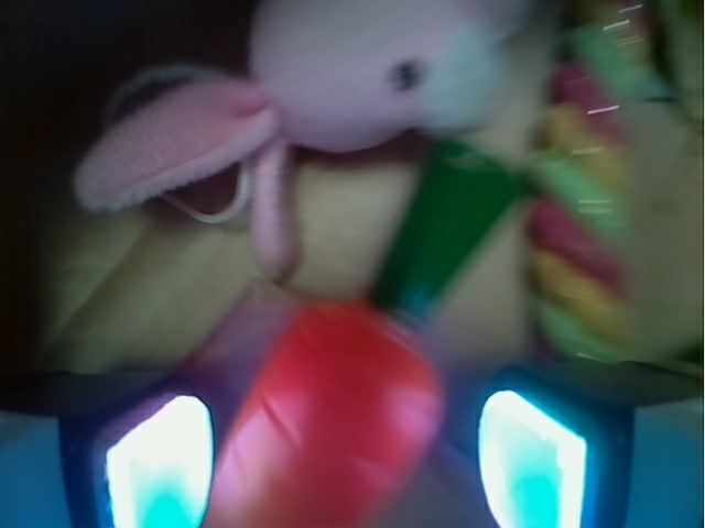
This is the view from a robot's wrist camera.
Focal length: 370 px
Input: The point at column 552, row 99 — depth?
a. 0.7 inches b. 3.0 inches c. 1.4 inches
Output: b. 3.0 inches
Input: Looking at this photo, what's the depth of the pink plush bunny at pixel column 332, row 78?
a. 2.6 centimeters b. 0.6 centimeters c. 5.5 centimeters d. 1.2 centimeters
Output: c. 5.5 centimeters
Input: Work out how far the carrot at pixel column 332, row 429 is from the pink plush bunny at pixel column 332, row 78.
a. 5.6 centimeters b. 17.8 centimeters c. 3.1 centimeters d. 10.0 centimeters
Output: a. 5.6 centimeters
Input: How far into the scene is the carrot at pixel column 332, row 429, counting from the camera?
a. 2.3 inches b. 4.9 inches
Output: a. 2.3 inches
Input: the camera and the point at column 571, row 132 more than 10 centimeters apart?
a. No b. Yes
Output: a. No
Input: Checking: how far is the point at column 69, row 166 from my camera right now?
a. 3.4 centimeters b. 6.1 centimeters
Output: b. 6.1 centimeters
